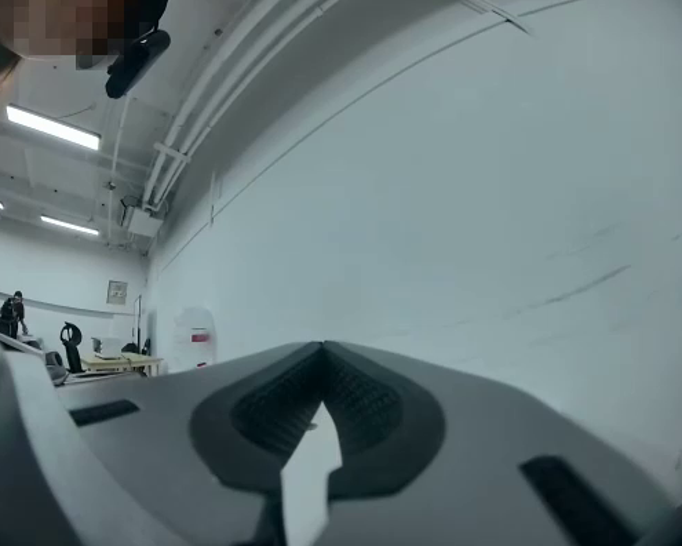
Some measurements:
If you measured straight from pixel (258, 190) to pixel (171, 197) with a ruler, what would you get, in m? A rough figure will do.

I get 2.56 metres.

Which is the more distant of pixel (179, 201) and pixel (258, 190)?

Farther: pixel (179, 201)

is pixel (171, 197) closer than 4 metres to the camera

Yes.

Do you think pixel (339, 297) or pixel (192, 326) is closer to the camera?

Pixel (339, 297) sits closer.

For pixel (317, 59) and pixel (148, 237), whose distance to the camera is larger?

Pixel (148, 237).

